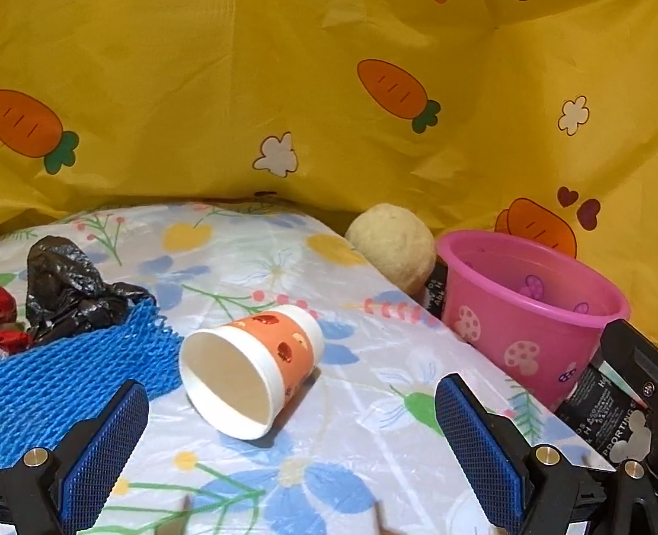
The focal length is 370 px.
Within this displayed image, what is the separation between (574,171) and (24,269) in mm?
755

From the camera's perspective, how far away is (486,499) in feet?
0.235

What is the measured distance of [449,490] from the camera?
0.621ft

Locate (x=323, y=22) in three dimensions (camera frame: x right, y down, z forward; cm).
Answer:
(0.1, -37.4, 45.9)

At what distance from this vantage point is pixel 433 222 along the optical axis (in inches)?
27.26

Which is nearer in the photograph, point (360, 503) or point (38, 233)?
point (360, 503)

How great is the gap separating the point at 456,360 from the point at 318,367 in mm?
129

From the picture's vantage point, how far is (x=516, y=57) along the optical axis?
0.499 meters

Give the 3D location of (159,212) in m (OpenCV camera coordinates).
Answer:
(-0.225, -0.076, 0.441)

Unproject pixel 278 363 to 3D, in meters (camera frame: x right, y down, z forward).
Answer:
(-0.028, 0.054, 0.196)

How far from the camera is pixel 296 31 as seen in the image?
1.376ft

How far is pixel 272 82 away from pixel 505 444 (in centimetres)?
43.3

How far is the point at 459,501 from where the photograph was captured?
181 millimetres

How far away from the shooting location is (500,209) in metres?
0.576

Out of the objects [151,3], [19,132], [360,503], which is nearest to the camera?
[360,503]

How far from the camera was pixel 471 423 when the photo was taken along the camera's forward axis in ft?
0.283

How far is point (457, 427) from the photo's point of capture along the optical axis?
0.094 m

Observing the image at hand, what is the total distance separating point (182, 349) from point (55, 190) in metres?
0.378

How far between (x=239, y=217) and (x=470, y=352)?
32.1cm

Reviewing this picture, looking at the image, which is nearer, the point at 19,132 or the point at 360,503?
the point at 360,503

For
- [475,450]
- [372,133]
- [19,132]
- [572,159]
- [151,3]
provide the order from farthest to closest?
[372,133]
[572,159]
[19,132]
[151,3]
[475,450]

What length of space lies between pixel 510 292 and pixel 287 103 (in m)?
0.342

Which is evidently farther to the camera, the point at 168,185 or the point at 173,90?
the point at 168,185
